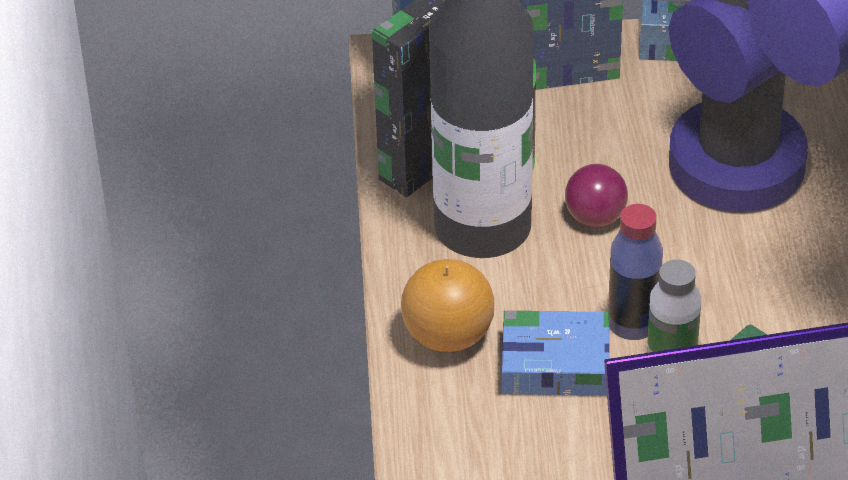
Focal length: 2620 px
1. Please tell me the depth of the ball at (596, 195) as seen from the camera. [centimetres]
232 centimetres, roughly.
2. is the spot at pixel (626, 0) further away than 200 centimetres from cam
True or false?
true
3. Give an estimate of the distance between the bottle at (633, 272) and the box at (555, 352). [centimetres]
9 centimetres or so.
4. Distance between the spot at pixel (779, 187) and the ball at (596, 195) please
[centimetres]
The distance is about 17 centimetres.
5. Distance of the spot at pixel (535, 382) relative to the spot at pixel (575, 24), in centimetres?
I'd say 40 centimetres.
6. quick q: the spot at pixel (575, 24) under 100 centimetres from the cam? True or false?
false
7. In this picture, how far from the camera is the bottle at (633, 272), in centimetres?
Looks like 220 centimetres.
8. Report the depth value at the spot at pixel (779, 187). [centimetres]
235 centimetres from the camera.
